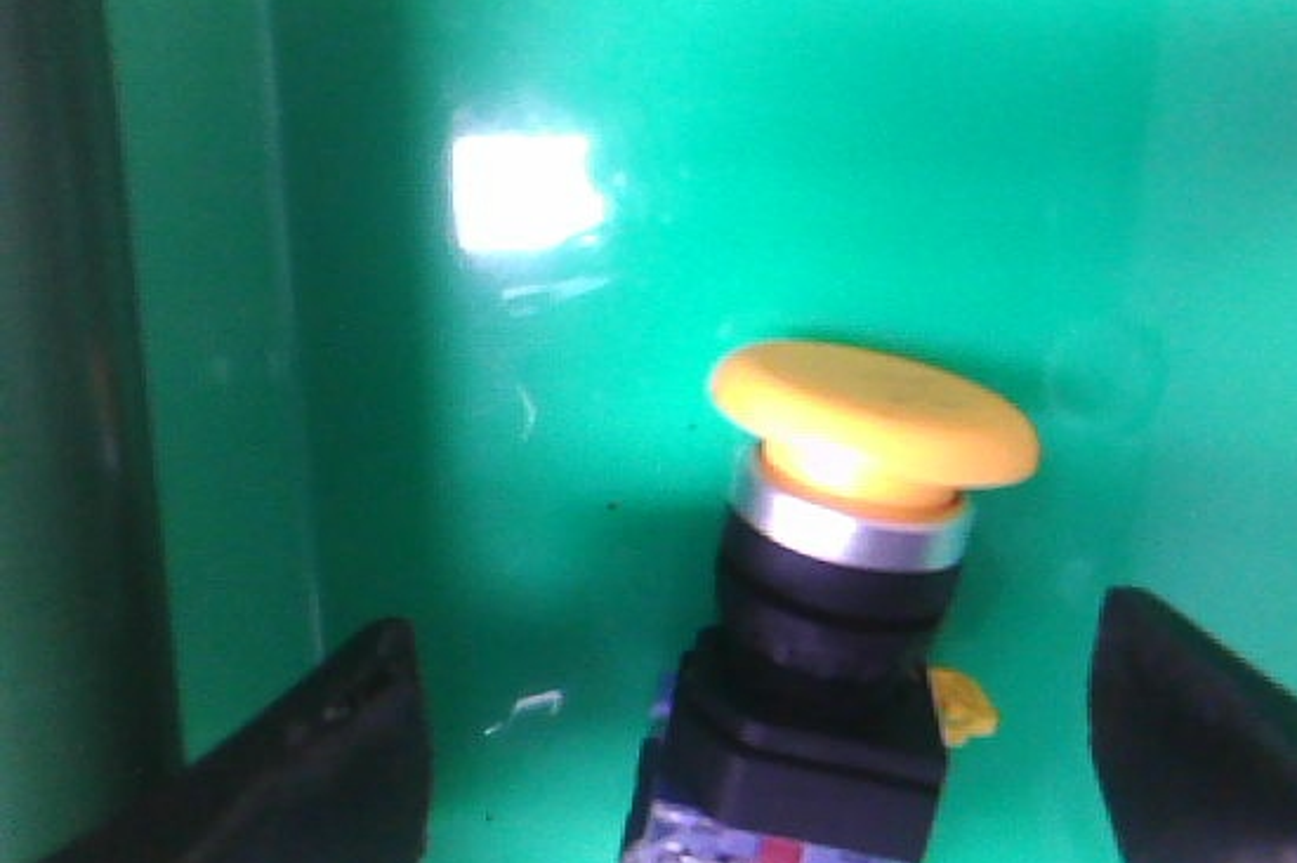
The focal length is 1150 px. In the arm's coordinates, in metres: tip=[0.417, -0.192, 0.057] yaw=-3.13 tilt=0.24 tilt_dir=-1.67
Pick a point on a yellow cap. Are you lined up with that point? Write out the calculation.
Yellow cap: pixel (866, 430)
Where the gripper would land: (770, 691)
Gap right in the image ≈ 0.011 m
Gap up in the image ≈ 0.026 m
Image right, in the arm's axes = (cos(yaw), sin(yaw)) = (cos(-3.13), sin(-3.13)) = (-1.000, -0.012)
Image up, in the arm's axes = (-sin(yaw), cos(yaw)) = (0.012, -1.000)
Move = gap right · image right + gap up · image up = 0.011 · (-1.000, -0.012) + 0.026 · (0.012, -1.000) = (-0.011, -0.026) m
Target = tip + move = (0.417, -0.192) + (-0.011, -0.026) = (0.406, -0.218) m
Distance to move = √((-0.011)² + (-0.026)²) = 0.028 m
Lined up (within 0.02 m)? 0.028 ≥ 0.02, so no
